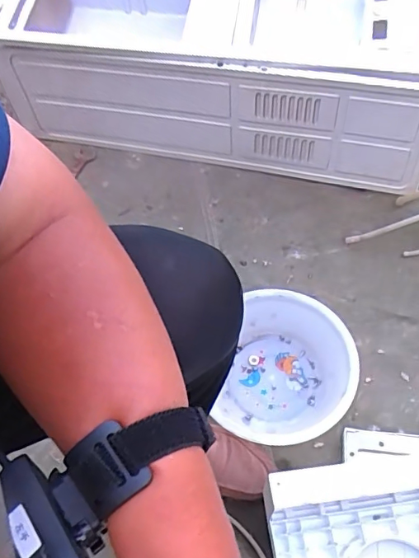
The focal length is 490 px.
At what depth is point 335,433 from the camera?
0.734m

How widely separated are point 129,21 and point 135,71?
30.1cm

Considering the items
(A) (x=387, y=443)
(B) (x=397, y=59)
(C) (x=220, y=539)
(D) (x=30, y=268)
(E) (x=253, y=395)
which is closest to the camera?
(C) (x=220, y=539)

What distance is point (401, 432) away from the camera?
2.330 feet

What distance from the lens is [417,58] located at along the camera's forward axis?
35.98 inches

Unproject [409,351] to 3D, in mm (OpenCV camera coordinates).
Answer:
(343, 126, 817)

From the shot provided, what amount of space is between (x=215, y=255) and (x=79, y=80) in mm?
839

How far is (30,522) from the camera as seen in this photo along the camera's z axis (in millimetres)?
236

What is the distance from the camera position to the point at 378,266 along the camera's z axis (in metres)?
0.916

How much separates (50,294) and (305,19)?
41.97 inches

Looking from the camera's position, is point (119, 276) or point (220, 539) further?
point (119, 276)

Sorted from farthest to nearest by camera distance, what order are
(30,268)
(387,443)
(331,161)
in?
(331,161), (387,443), (30,268)

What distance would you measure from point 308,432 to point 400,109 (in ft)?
1.966

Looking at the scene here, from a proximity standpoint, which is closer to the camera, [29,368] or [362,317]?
[29,368]

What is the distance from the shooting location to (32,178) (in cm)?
25.5

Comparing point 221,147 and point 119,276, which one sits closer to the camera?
point 119,276

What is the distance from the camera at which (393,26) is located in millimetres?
911

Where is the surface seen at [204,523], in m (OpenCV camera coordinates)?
(-0.002, 0.114, 0.220)

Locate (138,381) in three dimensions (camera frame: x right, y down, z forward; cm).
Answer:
(-3.5, 5.2, 24.4)

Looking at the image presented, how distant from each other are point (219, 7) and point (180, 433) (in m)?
1.254

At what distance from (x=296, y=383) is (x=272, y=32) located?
0.873m

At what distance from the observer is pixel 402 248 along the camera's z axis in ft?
3.026

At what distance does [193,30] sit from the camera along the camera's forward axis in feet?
4.451
